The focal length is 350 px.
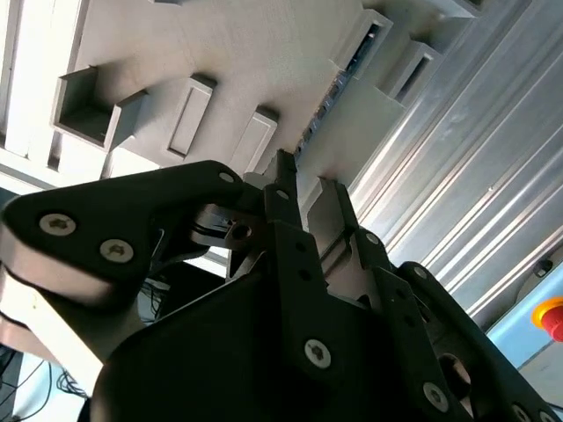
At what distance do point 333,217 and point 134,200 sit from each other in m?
0.078

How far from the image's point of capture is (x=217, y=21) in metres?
0.212

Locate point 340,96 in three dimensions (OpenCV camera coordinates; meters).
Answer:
(0.041, -0.076, 0.235)

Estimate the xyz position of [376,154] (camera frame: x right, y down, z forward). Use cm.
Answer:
(7.2, -4.1, 26.2)

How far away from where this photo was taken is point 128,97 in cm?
21.8

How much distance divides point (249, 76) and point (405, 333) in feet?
0.637

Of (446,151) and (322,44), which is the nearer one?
(322,44)

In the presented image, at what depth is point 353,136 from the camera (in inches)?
9.83

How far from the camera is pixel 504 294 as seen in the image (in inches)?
12.96

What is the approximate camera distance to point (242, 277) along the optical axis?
0.283 feet

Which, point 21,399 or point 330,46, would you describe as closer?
point 330,46

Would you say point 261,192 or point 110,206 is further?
point 261,192

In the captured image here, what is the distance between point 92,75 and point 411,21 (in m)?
0.205

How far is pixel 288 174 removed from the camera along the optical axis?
0.455ft

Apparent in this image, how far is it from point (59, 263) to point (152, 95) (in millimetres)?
198

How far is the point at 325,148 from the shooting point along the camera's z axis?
0.834 feet

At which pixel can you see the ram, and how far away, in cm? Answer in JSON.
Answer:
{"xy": [327, 101], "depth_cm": 23.5}

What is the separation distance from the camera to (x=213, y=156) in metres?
0.257
